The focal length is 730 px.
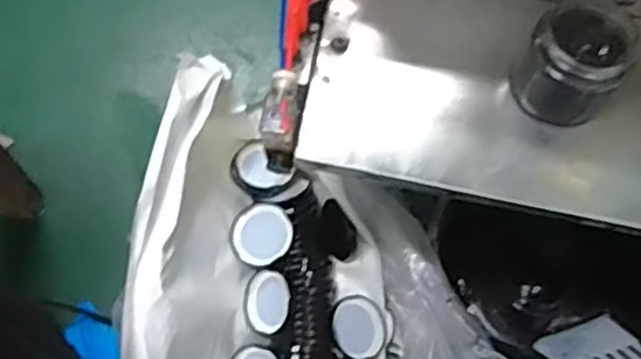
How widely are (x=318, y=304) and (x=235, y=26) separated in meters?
0.380

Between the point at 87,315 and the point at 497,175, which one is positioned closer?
the point at 497,175

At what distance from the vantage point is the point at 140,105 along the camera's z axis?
875 millimetres

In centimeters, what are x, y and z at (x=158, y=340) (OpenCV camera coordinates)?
(-13.3, 13.2, 58.8)

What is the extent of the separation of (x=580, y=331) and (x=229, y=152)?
404 millimetres

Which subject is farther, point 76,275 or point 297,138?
point 76,275

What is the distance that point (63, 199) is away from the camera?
816mm

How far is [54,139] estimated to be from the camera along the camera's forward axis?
0.847m

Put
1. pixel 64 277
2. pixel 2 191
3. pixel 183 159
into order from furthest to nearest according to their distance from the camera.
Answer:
1. pixel 64 277
2. pixel 2 191
3. pixel 183 159

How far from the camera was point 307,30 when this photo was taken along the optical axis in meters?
0.536

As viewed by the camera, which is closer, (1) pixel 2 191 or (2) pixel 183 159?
(2) pixel 183 159

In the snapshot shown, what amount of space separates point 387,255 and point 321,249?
0.067 meters

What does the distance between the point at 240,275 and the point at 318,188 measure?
12.4cm

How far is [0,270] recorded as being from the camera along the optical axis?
30.52 inches

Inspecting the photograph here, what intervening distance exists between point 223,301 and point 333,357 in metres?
0.122

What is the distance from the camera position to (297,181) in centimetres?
77.0

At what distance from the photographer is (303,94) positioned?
20.67 inches

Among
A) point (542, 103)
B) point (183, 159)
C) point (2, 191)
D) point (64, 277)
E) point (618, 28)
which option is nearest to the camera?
point (618, 28)

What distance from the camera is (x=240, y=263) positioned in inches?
28.86

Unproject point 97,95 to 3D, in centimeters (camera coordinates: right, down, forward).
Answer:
(-27.0, -10.2, 87.4)

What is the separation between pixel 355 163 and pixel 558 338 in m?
0.368

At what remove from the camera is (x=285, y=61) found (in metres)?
0.505

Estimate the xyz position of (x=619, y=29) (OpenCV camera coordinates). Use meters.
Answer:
(0.190, -0.095, 0.479)
